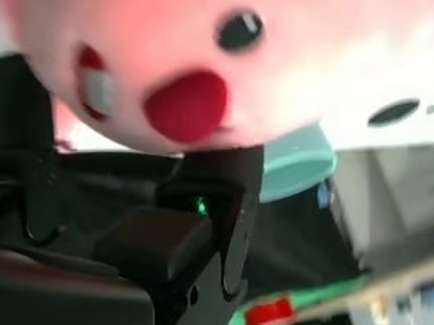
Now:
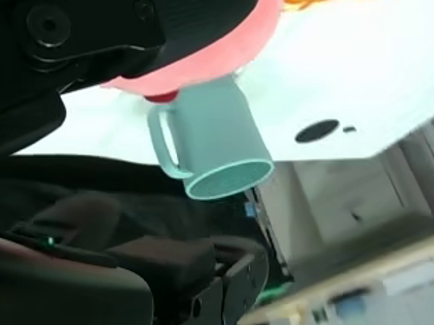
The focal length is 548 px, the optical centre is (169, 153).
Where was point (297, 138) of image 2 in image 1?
[370, 122]
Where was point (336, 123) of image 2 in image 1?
[417, 103]
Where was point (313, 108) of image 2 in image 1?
[389, 85]
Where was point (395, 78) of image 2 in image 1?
out of view
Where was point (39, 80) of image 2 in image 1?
on the gripper
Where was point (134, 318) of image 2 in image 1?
on the gripper
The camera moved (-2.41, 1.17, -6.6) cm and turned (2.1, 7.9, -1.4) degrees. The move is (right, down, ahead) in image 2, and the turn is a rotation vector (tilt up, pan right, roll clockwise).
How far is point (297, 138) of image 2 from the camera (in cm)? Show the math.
Same point in image 1: (370, 122)
Lens distortion: small
Corrected for the turn = (370, 122) rotated by (-2.1, -7.9, 1.4) degrees = (288, 147)
Shift in x = 288 - 297 = -9 px, too small to triangulate
Depth by eye: about 68.6 cm
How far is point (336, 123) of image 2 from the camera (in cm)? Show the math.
Same point in image 1: (417, 103)
Lens distortion: small
Corrected for the turn = (417, 103) rotated by (-2.1, -7.9, 1.4) degrees = (331, 130)
Shift in y = 130 - 123 = 7 px, too small to triangulate
Depth by eye: about 67.0 cm
